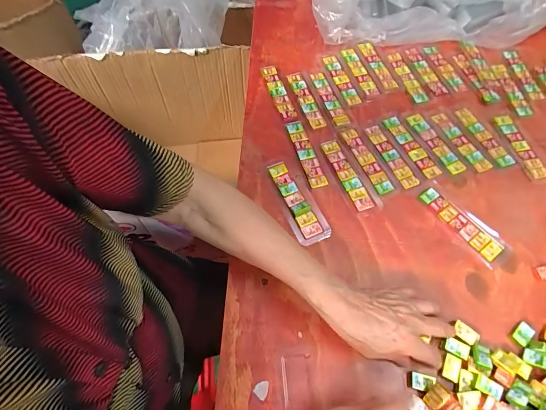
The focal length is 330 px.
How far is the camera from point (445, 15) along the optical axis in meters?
0.612

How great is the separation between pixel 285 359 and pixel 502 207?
0.364 meters

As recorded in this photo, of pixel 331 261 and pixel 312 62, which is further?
pixel 312 62

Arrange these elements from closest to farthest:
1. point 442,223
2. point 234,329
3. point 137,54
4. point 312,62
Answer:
point 234,329 → point 442,223 → point 312,62 → point 137,54

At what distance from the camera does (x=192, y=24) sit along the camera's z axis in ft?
3.012

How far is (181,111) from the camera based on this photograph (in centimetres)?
82.4

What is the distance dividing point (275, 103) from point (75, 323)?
0.415m

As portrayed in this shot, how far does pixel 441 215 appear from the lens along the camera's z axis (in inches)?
17.77

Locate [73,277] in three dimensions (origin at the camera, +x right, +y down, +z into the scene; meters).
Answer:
(-0.158, 0.057, 0.259)

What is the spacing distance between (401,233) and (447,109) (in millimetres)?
243

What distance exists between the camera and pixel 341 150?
1.629ft

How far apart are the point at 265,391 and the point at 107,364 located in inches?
6.41

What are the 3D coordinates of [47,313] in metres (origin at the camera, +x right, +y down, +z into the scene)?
(-0.160, 0.076, 0.233)

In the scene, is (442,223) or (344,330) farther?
(442,223)

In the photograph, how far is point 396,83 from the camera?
567 mm

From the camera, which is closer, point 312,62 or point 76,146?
point 76,146

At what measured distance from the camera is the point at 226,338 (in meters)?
0.380

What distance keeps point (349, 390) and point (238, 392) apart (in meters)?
0.120

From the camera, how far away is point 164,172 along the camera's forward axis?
0.997 feet

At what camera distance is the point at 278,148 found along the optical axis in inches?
19.58

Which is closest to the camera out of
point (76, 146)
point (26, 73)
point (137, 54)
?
point (26, 73)

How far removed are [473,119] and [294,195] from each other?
32.7cm

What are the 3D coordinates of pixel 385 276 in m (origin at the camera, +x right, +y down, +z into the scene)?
(0.142, 0.090, 0.414)
